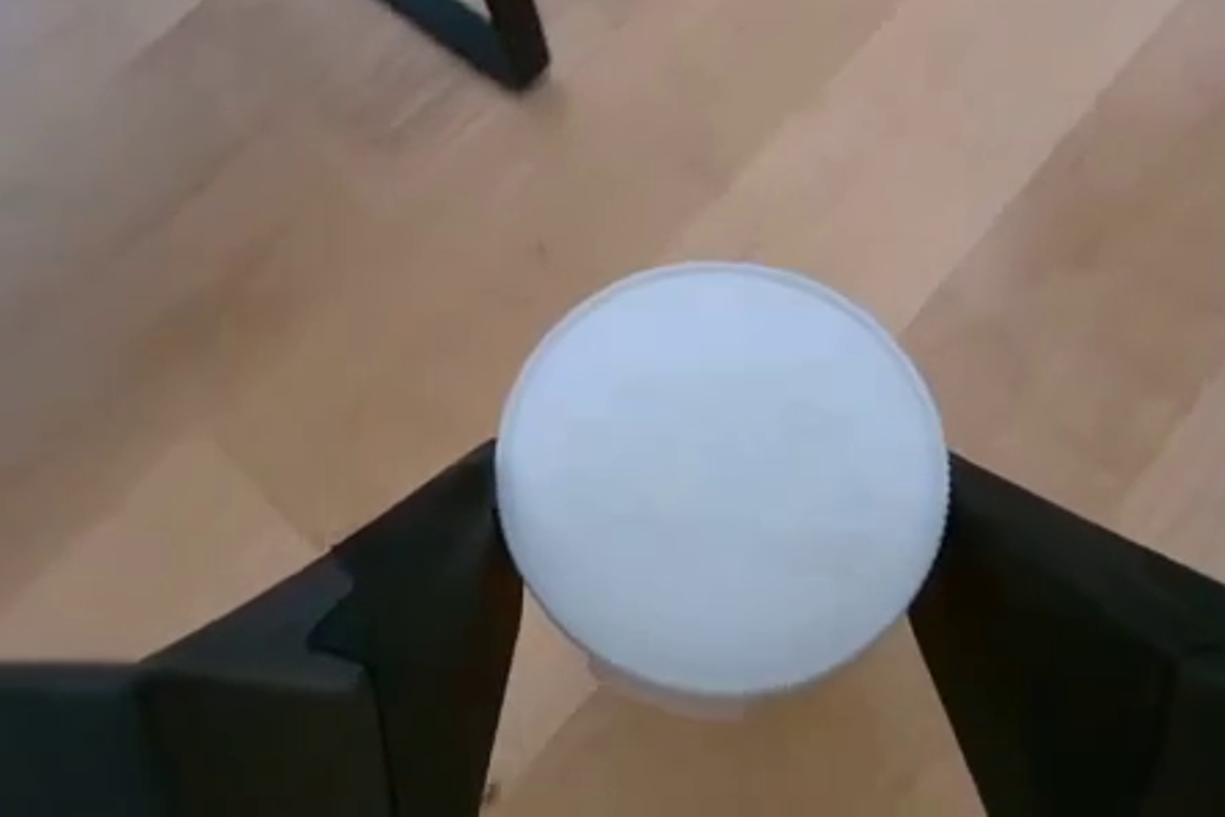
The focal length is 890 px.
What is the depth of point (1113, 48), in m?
0.190
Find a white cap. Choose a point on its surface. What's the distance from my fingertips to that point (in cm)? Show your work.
Where the fingertips would meet: at (700, 486), depth ≈ 11.0 cm
White cap: at (725, 449), depth ≈ 8.8 cm
Forward = object depth − fingertip depth = 8.8 − 11.0 = -2.2 cm
Right of the fingertips ≈ 0.0 cm
Down from the fingertips ≈ -0.7 cm
Total distance = √(forward² + right² + down²) = √((-2.2)² + 0.0² + (-0.7)²) = 2.3 cm
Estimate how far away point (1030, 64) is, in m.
0.190
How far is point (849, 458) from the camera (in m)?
0.088
